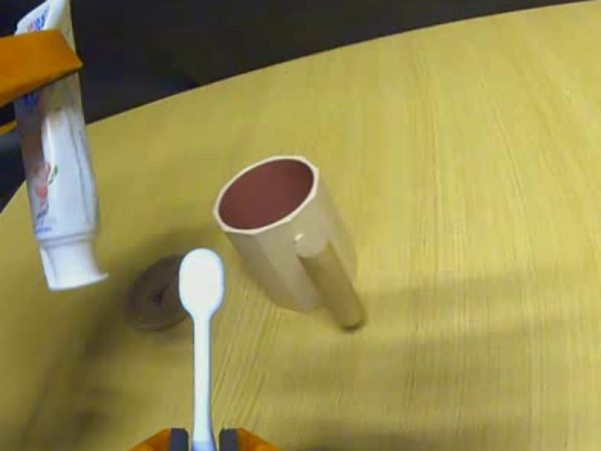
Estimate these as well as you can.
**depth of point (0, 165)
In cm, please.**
approximately 87.4 cm

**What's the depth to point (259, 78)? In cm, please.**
approximately 70.6 cm

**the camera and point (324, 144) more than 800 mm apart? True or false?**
false

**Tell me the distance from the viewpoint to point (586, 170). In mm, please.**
approximately 357 mm

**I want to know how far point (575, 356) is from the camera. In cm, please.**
approximately 26.2 cm

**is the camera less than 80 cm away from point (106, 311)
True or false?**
true

